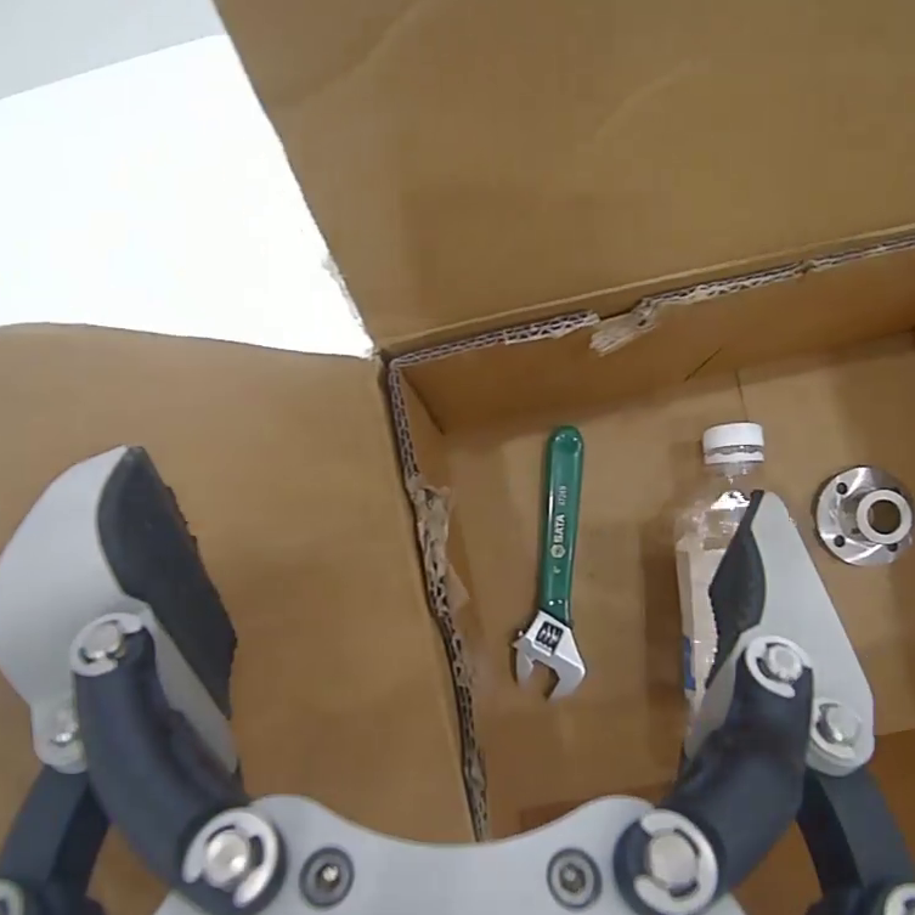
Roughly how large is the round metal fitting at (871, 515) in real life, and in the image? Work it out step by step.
True span ≈ 5.3 cm
Endpoints: (815, 515), (914, 515)
Span in the image = 914 − 815 = 99 px
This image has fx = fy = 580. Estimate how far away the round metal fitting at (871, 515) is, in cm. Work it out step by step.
Distance from the camera = focal length × true span / span in the image = 580 × 5.3 / 99 = 31.1 cm
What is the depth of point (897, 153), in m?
0.158
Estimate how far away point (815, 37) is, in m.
0.121
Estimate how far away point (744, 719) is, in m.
0.074
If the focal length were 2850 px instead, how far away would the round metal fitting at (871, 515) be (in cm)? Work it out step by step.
Distance from the camera = focal length × true span / span in the image = 2850 × 5.3 / 99 = 152.6 cm
